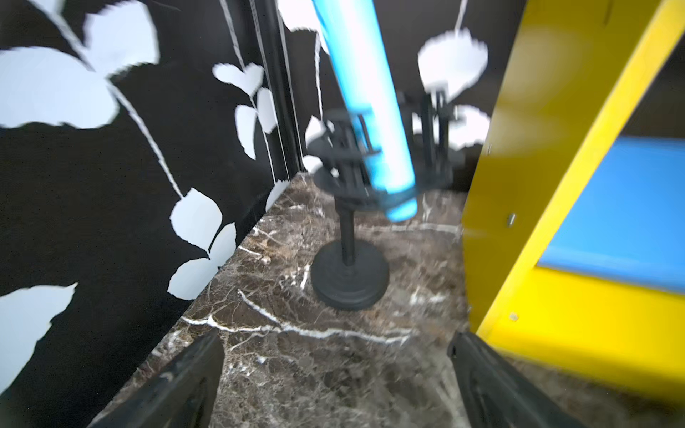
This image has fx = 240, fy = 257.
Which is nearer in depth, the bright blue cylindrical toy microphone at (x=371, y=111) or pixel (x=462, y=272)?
bright blue cylindrical toy microphone at (x=371, y=111)
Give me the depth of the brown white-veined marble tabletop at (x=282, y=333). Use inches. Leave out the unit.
11.0
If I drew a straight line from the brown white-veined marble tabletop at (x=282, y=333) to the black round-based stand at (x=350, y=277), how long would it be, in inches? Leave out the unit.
4.0
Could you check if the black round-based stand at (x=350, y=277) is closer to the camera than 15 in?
yes
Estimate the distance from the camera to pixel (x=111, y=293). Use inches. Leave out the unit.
10.6
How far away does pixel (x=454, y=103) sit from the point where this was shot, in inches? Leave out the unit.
16.3
